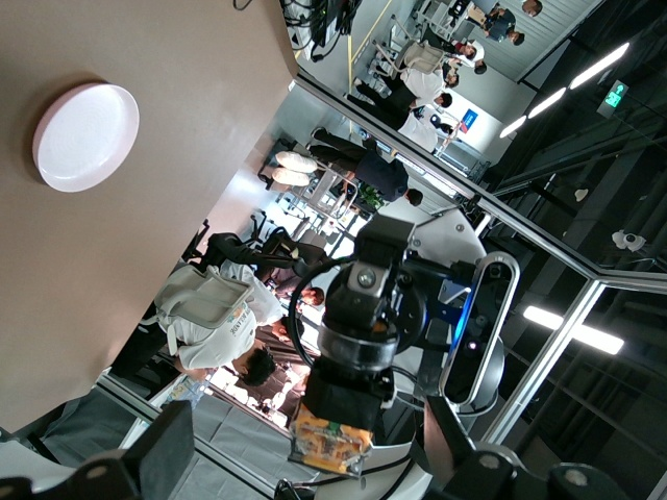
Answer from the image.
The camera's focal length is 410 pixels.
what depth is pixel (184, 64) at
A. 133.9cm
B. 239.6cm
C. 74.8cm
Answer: C
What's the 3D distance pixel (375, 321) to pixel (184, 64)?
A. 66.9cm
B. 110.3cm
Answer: A
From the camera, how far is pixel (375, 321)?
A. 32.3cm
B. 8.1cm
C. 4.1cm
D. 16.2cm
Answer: A
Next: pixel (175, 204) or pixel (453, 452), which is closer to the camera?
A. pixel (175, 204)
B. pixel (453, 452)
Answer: B
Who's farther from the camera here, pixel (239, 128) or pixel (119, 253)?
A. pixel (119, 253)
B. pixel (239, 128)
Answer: B
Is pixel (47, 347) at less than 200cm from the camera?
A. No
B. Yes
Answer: B
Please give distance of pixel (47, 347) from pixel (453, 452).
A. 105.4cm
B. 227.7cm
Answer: A
